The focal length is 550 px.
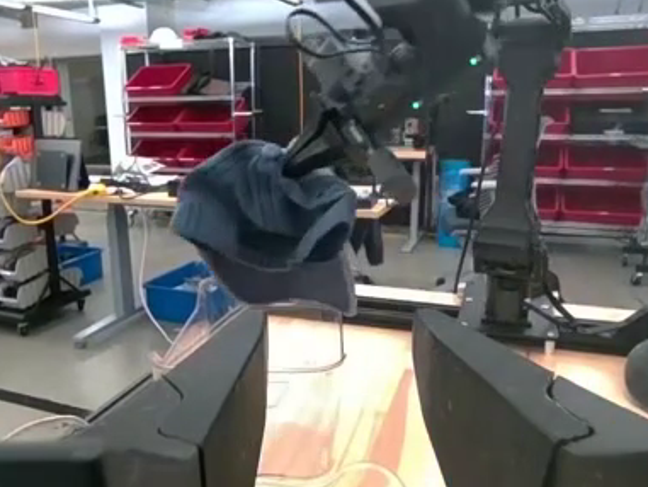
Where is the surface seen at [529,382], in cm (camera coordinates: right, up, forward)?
(2.7, -1.8, 7.4)

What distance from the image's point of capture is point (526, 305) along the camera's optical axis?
0.77 metres

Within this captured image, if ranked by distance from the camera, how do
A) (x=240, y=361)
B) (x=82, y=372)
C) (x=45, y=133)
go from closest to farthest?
1. (x=240, y=361)
2. (x=82, y=372)
3. (x=45, y=133)

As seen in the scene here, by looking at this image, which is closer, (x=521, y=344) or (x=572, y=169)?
(x=521, y=344)

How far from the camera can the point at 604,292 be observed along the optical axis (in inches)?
134.56

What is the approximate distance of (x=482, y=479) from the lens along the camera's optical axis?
7.8 cm

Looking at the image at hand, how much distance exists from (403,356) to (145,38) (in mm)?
5317

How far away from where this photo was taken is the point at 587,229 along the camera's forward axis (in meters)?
4.19

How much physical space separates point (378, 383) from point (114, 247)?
2.66 metres

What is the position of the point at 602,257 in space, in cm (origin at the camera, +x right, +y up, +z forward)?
(207.3, -10.7, 420.7)

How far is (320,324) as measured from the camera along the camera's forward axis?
2.697 feet

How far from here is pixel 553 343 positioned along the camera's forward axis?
736mm

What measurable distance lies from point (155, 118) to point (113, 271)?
8.027ft

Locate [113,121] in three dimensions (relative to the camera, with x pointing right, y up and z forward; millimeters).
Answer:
(-2106, 1212, 5362)

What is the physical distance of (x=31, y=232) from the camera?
296.5 centimetres

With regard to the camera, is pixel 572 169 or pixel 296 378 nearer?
pixel 296 378

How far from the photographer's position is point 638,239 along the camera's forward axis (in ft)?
12.79

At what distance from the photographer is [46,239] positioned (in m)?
3.05

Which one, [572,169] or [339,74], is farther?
[572,169]

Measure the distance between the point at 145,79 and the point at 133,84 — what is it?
12.1 cm

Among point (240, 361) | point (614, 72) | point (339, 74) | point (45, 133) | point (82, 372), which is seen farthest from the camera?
point (614, 72)

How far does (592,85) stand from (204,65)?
3.27 meters

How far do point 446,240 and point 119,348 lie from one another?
2.43 metres
